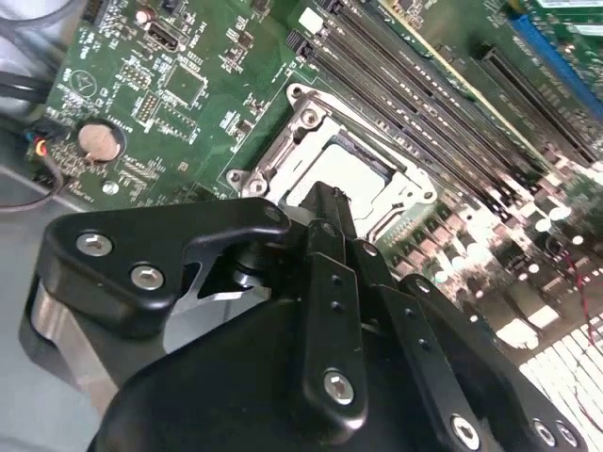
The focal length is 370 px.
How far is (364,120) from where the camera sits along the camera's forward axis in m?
0.194

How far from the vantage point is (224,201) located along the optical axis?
0.349 feet

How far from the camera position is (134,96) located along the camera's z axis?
0.186 meters

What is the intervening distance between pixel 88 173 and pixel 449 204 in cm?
20.9

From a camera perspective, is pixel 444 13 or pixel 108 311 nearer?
pixel 108 311

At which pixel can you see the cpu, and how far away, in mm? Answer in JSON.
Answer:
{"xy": [341, 179], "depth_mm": 203}

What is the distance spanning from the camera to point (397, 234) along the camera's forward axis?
0.232 metres

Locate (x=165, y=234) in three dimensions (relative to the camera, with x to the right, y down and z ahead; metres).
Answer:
(-0.030, 0.002, 0.083)

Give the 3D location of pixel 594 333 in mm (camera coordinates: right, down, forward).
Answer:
(172, 64, 216)

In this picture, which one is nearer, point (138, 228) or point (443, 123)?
point (138, 228)

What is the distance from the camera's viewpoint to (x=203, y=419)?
0.055m

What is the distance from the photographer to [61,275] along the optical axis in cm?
6.6

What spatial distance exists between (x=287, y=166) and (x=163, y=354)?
0.143 metres

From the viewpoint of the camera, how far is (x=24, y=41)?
0.186 metres

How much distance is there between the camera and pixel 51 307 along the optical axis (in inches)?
2.77

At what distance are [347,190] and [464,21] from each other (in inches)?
3.85

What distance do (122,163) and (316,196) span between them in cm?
11.9

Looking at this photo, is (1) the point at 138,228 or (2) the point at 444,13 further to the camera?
(2) the point at 444,13
